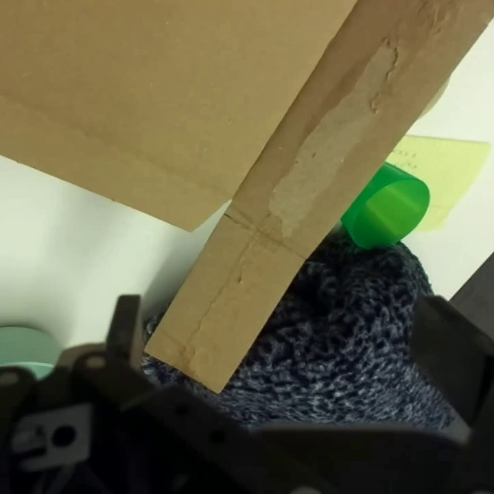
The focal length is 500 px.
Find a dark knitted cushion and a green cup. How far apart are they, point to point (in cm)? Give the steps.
Dark knitted cushion: at (320, 343), depth ≈ 43.4 cm
Green cup: at (387, 206), depth ≈ 47.0 cm
Offset across the image ≈ 14.2 cm
Depth offset = 47.0 - 43.4 = 3.6 cm
Straight-line distance = √(offset across the image² + depth offset²) = √(14.2² + 3.6²) = 14.6 cm
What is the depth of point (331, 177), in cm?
28.1
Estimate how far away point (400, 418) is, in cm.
50.5
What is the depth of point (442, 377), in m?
0.14
